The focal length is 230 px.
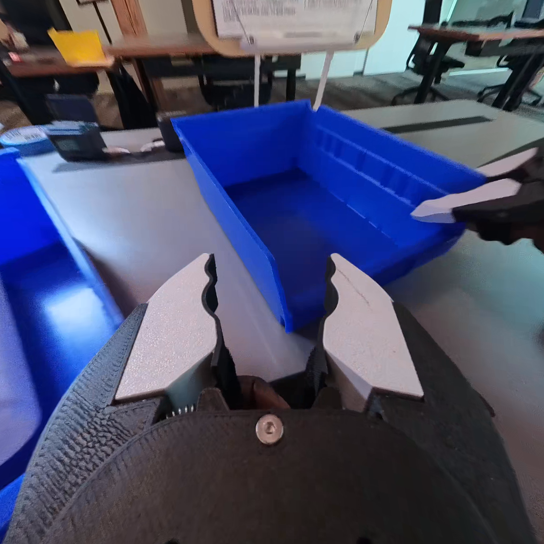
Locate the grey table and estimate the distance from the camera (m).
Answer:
(132, 220), 0.320 m

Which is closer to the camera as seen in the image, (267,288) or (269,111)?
(267,288)

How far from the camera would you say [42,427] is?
0.524 ft

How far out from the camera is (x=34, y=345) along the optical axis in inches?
7.93

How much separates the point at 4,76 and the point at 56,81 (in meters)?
0.333

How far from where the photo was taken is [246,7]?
1.142 feet

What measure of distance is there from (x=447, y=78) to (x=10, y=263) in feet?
19.411

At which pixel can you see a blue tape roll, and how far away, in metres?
(23, 141), 0.435 metres

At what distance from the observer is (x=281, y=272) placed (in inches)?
10.02

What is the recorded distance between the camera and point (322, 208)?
337 millimetres

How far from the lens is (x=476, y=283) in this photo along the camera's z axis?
0.248 metres

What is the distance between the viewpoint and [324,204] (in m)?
0.344

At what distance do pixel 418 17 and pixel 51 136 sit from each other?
5.955 meters

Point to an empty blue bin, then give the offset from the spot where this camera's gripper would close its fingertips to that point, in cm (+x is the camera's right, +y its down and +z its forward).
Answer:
(294, 212), offset (3.3, -7.7, 18.7)

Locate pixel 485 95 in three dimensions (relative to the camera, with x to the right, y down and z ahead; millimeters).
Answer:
(2847, -2345, 3039)

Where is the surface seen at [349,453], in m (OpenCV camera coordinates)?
(0.016, 0.036, 0.046)

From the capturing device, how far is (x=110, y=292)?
24.1cm

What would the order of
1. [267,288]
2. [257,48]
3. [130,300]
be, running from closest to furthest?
1. [267,288]
2. [130,300]
3. [257,48]

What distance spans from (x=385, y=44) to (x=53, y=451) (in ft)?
19.400

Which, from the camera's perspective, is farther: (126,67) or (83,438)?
(126,67)

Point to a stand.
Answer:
(294, 23)
